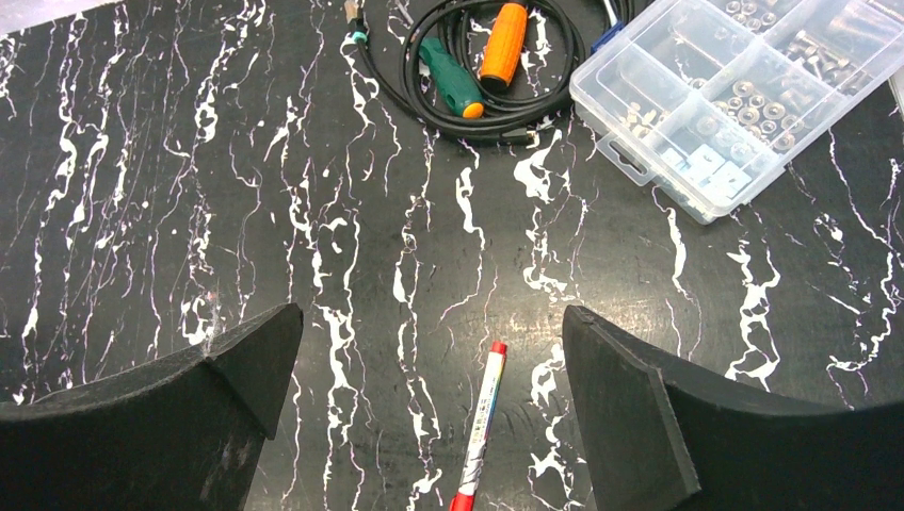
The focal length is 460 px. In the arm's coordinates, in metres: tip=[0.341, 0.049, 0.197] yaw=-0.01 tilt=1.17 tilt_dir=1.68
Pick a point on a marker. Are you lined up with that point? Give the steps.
Marker: pixel (472, 478)
Where the gripper would land if lowered straight down: (509, 355)
Gap right in the image ≈ -0.027 m
Gap up in the image ≈ -0.079 m
Image right, in the arm's axes = (cos(yaw), sin(yaw)) = (cos(-0.01), sin(-0.01)) = (1.000, -0.010)
Image up, in the arm's axes = (-sin(yaw), cos(yaw)) = (0.010, 1.000)
Move = gap right × image right + gap up × image up = -0.027 × (1.000, -0.010) + (-0.079) × (0.010, 1.000) = (-0.028, -0.079) m
Goal = tip + move = (0.341, 0.049) + (-0.028, -0.079) = (0.313, -0.030) m
Length of the move = √((-0.028)² + (-0.079)²) = 0.084 m
Lined up (within 0.02 m)? 0.084 ≥ 0.02, so no
